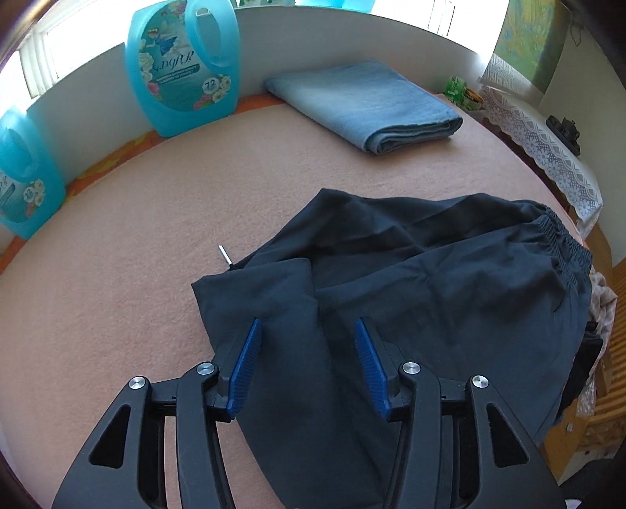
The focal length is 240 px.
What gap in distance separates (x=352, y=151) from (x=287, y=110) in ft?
0.445

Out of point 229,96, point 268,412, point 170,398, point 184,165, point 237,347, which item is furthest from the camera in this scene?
point 229,96

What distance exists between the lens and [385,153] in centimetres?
26.6

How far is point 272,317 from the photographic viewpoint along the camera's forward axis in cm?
13.3

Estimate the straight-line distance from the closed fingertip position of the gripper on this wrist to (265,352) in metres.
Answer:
0.029

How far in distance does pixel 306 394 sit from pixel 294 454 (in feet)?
0.129

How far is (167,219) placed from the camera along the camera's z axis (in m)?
0.202

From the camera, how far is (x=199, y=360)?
14.5 cm

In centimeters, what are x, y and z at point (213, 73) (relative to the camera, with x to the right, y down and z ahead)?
(-12.9, -25.2, 23.4)

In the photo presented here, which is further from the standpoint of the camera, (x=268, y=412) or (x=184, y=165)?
(x=184, y=165)

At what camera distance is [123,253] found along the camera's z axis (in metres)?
0.181

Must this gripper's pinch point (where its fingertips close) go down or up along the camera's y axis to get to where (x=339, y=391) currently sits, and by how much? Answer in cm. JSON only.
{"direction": "down", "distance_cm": 3.9}

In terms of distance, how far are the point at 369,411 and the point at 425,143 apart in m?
0.345

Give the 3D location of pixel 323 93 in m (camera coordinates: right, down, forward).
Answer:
(0.023, -0.248, 0.295)

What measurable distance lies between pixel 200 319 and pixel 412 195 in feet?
0.758

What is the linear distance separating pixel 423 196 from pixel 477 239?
80 mm

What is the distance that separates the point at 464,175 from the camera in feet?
0.882

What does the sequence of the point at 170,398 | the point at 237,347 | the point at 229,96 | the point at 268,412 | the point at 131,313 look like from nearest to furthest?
the point at 170,398 < the point at 237,347 < the point at 268,412 < the point at 131,313 < the point at 229,96

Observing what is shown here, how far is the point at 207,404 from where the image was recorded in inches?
2.40

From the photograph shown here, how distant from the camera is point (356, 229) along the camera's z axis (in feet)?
0.558

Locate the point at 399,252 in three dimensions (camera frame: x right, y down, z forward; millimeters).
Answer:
(69, -6, 172)

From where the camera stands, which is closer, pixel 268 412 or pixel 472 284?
pixel 268 412

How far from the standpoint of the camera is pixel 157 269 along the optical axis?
17.6cm

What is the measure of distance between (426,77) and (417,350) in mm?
691

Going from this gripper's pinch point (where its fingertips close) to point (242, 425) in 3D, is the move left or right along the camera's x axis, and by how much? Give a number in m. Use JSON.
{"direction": "left", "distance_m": 0.038}

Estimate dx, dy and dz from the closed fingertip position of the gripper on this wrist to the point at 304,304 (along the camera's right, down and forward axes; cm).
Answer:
(-0.2, -1.0, 0.5)
